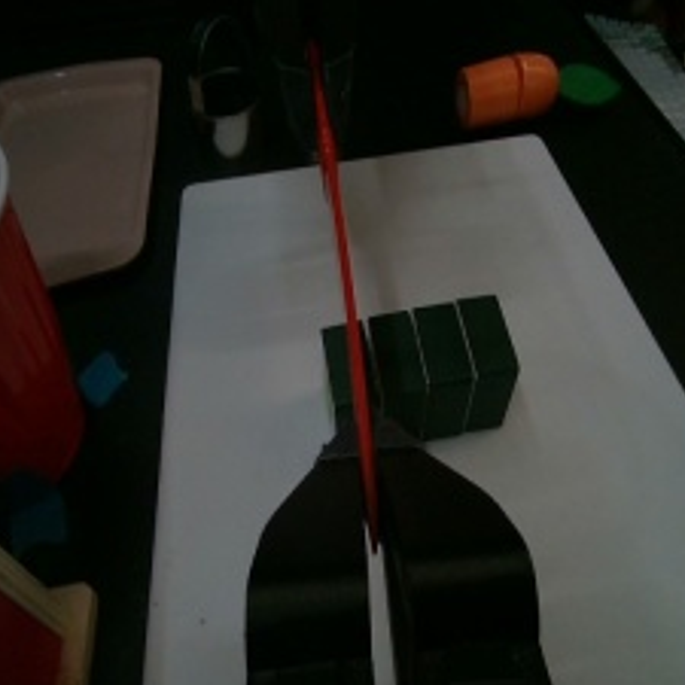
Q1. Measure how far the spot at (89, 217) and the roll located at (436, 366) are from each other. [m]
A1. Measured point to point, the spot at (89, 217) and the roll located at (436, 366) are 0.238 m apart.

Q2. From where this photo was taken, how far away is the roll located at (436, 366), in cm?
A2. The roll located at (436, 366) lies at roughly 19.2 cm from the camera.

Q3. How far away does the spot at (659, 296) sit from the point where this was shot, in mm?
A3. In this image, the depth of the spot at (659, 296) is roughly 254 mm.

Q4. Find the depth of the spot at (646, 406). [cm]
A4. The spot at (646, 406) is at a depth of 21.8 cm.

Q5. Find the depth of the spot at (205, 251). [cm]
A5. The spot at (205, 251) lies at roughly 28.2 cm from the camera.

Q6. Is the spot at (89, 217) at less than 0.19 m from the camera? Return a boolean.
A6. false

